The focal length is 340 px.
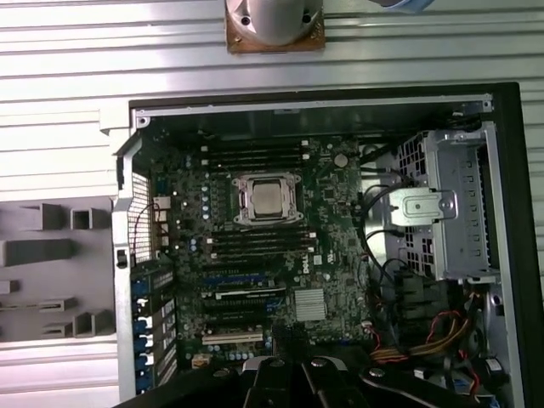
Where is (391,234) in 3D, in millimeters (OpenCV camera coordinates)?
(186, 41, 516)

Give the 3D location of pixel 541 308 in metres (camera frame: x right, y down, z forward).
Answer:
(0.288, 0.108, 0.355)

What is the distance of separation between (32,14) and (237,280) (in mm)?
535

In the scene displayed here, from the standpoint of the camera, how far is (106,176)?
0.519 m

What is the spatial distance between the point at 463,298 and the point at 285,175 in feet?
0.925

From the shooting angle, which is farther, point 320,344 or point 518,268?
point 320,344

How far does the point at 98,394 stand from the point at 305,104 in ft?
1.643

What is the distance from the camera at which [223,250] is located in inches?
19.44

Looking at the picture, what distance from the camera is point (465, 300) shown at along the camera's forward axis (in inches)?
15.83

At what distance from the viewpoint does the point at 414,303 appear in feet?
1.399

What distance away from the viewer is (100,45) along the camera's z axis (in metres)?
0.534

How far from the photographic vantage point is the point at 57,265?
501 millimetres

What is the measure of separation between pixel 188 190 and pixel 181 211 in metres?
0.032

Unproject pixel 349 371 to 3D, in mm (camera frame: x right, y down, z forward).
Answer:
(28, 58, 117)

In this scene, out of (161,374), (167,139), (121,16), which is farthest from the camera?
(121,16)

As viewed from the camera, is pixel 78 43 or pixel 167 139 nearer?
pixel 167 139

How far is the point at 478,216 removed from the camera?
0.427 metres

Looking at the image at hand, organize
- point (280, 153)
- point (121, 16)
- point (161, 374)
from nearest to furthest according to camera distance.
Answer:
point (161, 374) → point (280, 153) → point (121, 16)

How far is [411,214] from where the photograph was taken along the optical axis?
0.425 meters

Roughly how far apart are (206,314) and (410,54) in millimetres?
520

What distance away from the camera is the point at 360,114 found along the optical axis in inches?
15.91

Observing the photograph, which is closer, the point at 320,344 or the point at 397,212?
the point at 397,212

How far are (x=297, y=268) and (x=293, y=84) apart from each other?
0.289 m
